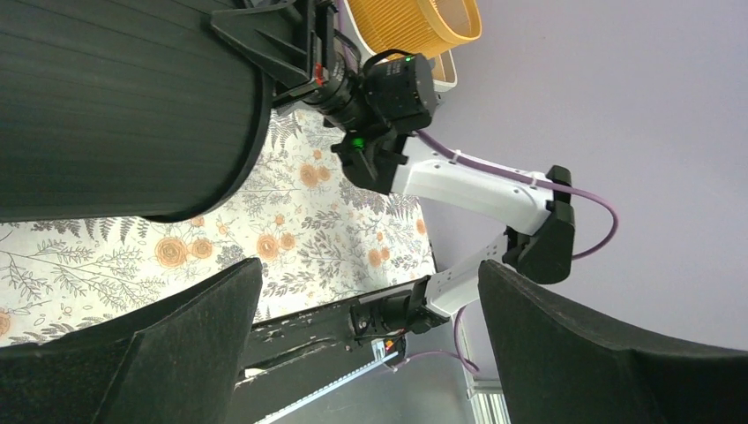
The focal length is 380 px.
> Measure the sideways offset of the black container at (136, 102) from the jaws. [meters] Use a full sentence.
In the left-right direction, the black container is displaced from the claw by 0.134 meters left.
> What's the depth of the black container in this frame? [meters] Use a full sentence.
The distance from the camera to the black container is 0.212 meters.
